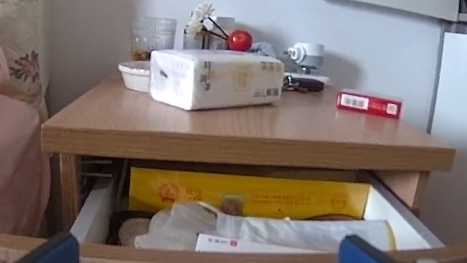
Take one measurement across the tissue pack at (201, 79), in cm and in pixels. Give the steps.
Real size ≈ 16.1 cm
Edge pixels: (148, 79), (284, 79)
Apparent size = 284 − 148 = 136 px
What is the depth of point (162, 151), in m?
0.349
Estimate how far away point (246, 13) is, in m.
0.765
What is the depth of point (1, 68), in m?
0.491
